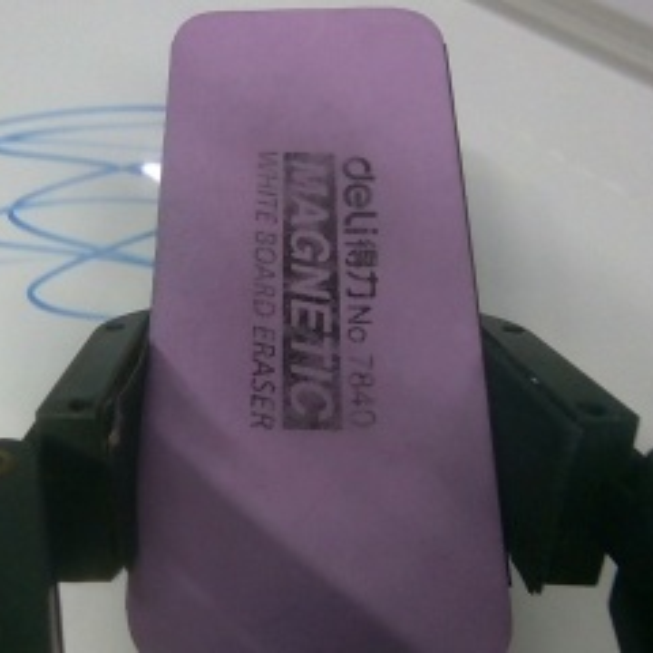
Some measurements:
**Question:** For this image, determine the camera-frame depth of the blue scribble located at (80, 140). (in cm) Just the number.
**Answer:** 16.2

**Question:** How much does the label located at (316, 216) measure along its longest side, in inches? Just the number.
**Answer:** 1.7

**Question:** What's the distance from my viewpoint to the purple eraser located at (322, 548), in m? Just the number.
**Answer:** 0.077

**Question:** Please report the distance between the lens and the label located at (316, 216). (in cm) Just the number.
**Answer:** 9.0

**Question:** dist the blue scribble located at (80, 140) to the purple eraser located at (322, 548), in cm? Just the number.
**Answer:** 12.9

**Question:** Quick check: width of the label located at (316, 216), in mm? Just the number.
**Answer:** 18

